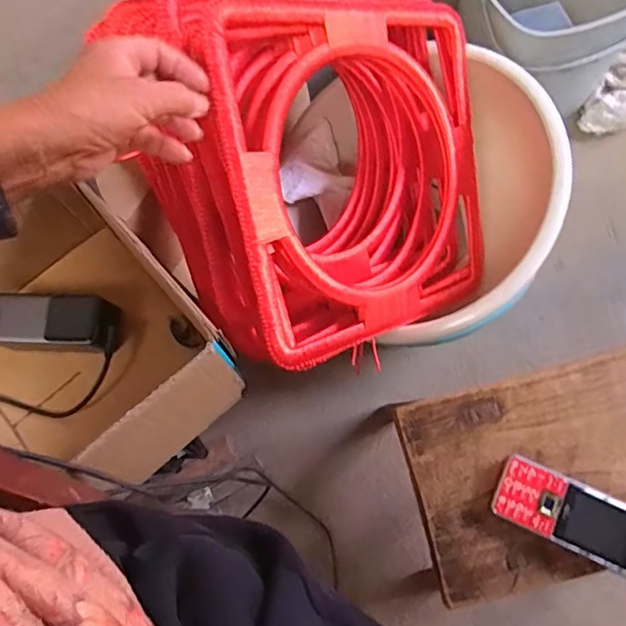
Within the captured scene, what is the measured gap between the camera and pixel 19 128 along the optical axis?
32.5cm

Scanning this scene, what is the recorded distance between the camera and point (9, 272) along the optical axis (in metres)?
0.618

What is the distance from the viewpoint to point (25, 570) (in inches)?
8.92

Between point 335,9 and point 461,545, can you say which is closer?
point 461,545

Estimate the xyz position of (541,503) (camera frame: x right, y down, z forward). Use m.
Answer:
(0.193, 0.161, 0.447)

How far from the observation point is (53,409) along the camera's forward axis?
604mm

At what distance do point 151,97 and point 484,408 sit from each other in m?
0.375

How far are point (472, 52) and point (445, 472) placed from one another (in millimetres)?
477

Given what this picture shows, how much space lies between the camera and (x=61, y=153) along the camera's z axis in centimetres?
34.4

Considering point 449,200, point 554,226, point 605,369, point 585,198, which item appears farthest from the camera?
point 585,198

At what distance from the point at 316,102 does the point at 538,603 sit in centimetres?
74.7

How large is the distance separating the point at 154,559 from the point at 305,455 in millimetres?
491

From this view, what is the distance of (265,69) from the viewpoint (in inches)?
21.23

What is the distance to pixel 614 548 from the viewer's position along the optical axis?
1.418 ft

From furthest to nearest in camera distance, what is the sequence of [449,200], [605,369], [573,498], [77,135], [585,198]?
[585,198] → [449,200] → [605,369] → [573,498] → [77,135]

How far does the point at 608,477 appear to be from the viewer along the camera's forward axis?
471 mm

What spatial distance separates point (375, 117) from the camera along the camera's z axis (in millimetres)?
673

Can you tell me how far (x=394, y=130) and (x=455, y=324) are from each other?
0.835 ft

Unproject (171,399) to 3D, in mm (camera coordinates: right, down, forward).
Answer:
(-120, 73, 456)

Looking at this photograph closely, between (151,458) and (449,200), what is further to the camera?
(449,200)

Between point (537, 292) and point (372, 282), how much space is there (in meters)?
0.365

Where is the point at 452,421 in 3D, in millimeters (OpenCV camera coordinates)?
(129, 100, 493)
